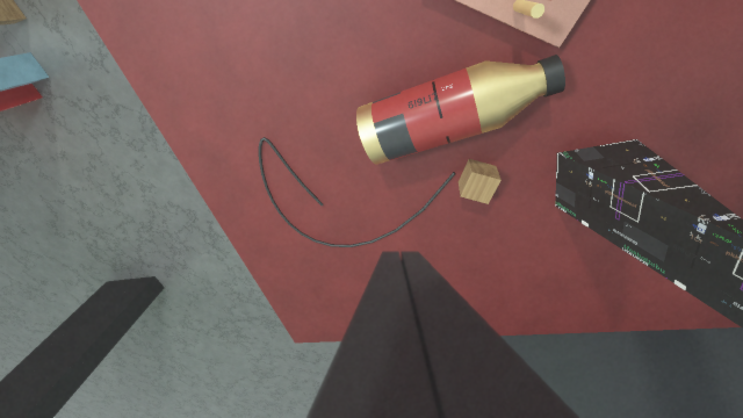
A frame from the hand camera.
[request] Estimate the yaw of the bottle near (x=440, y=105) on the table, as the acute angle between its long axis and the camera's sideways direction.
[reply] ~22°.
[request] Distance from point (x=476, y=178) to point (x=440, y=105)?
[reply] ~9.4 cm.
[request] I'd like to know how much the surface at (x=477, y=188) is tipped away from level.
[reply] ~0°.
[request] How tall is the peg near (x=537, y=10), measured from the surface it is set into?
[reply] ~5.6 cm.
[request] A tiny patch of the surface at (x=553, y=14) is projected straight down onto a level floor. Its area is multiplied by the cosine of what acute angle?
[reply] ~0°.
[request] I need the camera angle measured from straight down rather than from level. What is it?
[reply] ~36°.
